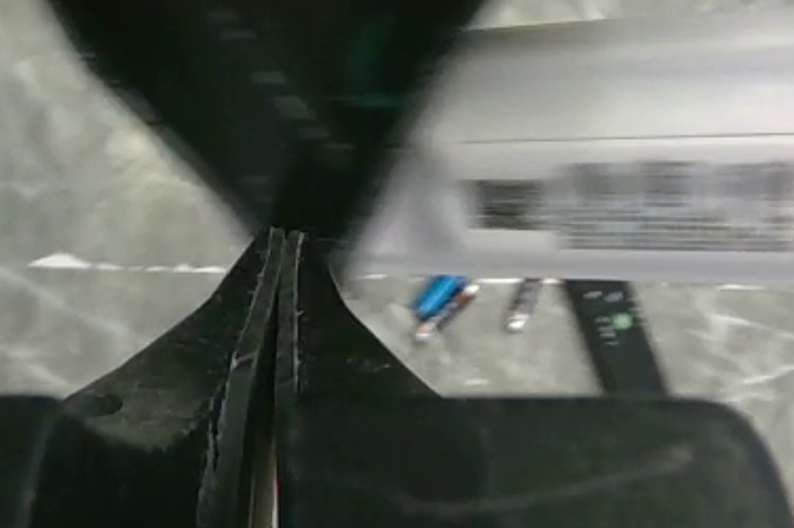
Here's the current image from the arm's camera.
Operator: Could you estimate how far the blue battery at <436, 294> is from the camera?
Robot: 424 mm.
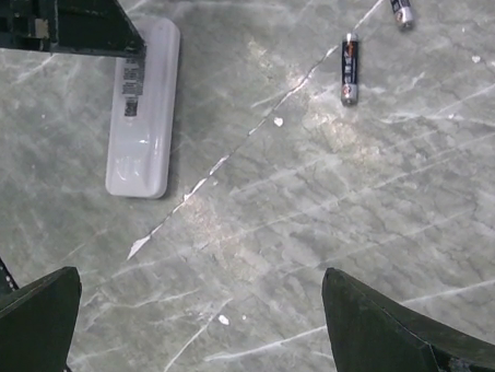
Operator: Could you estimate how far the barcode label is from the camera?
Robot: 311 mm.
